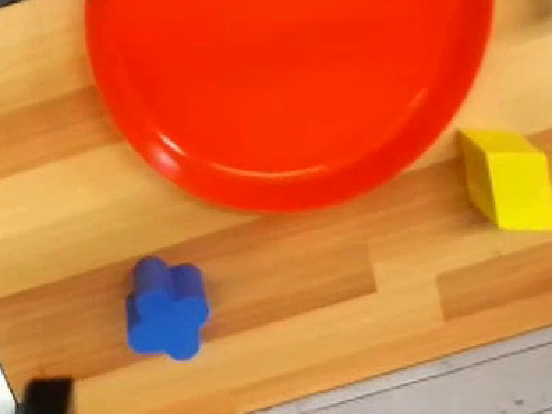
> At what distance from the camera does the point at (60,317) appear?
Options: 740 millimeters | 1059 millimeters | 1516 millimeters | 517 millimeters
517 millimeters
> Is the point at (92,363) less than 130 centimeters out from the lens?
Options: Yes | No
Yes
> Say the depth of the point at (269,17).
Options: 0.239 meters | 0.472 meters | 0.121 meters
0.472 meters
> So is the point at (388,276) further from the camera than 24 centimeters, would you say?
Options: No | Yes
Yes
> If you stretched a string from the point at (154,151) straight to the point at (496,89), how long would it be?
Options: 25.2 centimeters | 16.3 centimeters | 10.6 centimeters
16.3 centimeters
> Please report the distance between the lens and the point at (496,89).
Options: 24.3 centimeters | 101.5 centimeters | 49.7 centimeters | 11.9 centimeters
49.7 centimeters
